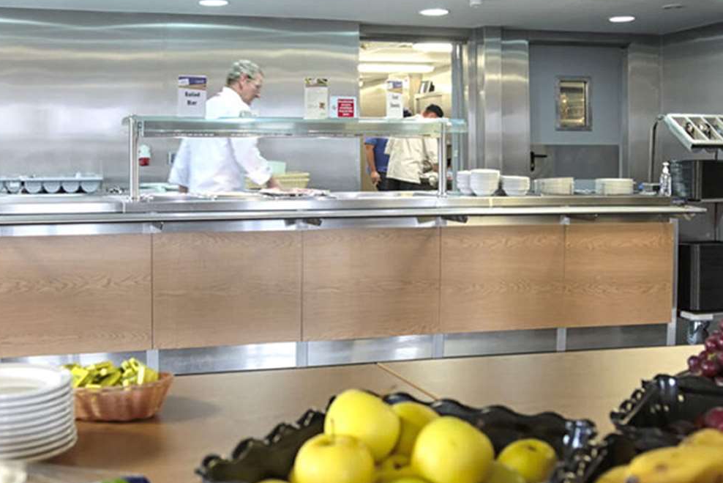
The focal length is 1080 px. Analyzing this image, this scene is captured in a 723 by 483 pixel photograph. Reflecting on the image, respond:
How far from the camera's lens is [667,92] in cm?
994

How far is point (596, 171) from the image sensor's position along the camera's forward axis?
10.1 meters

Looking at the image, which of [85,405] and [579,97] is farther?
[579,97]

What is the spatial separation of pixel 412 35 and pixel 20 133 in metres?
3.33

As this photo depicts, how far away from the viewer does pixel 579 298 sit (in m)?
5.59

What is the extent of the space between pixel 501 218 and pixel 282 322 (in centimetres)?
124

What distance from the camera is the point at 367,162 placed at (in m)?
11.0

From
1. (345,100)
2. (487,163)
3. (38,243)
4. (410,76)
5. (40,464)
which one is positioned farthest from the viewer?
(410,76)

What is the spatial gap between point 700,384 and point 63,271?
356 cm

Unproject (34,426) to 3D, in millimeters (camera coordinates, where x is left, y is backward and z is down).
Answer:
(388, -1268, 220)

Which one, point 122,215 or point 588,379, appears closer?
point 588,379

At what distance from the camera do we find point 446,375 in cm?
187

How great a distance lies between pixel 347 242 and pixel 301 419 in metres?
3.93

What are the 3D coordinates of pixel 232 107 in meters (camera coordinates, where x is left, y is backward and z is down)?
(0.71, -5.94, -0.74)

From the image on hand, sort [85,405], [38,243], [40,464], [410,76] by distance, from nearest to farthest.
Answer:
[40,464]
[85,405]
[38,243]
[410,76]

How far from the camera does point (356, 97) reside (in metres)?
8.81

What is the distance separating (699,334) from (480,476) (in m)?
5.73

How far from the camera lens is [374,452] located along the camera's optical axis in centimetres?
102

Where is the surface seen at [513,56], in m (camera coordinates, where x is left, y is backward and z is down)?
(-1.33, -9.48, -1.62)

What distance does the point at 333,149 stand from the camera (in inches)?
354

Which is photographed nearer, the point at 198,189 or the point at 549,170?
the point at 198,189

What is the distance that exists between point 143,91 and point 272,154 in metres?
1.15

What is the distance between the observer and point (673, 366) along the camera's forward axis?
77.3 inches
